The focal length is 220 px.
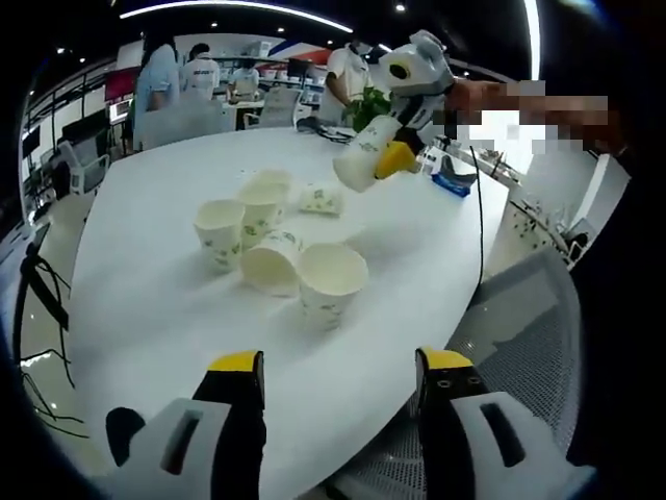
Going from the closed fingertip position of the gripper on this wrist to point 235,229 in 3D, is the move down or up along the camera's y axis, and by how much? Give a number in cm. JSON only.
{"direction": "up", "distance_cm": 7.4}

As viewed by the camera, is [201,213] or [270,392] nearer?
[270,392]

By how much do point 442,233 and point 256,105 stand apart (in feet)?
9.36

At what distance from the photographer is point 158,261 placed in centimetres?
26.3

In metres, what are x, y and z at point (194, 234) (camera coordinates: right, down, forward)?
(-0.254, -0.024, 0.327)

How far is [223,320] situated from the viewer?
0.23 metres

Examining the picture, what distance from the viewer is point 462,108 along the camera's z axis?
0.21 metres

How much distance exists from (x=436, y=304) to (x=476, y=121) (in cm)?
28.9

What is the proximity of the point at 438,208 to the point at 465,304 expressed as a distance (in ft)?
1.21

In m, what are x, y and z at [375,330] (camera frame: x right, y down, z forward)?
(0.047, 0.105, 0.266)

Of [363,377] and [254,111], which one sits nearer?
[363,377]

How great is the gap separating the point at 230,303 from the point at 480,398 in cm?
27.3

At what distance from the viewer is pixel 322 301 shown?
20.3cm

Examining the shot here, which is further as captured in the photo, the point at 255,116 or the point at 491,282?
the point at 255,116

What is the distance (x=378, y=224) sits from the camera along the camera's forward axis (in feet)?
1.52

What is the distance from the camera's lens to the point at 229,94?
2.88 metres

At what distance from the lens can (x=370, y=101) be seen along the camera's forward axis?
707 millimetres

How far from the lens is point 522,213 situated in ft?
10.90

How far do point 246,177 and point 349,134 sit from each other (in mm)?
859

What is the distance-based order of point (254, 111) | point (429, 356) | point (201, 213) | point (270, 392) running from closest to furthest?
point (429, 356), point (270, 392), point (201, 213), point (254, 111)

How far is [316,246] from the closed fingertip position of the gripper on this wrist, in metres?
0.12

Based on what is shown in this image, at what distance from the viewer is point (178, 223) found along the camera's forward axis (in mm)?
339

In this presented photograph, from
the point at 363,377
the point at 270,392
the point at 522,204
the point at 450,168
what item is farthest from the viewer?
the point at 522,204

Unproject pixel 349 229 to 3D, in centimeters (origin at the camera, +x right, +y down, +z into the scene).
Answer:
(2.1, -3.7, 42.6)

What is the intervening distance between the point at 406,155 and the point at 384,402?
268 mm

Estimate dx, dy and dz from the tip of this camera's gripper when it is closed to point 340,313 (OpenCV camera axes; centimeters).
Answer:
(0.5, 1.9, 10.5)

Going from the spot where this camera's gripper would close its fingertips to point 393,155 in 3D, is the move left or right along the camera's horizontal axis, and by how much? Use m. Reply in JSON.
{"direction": "right", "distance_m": 0.061}
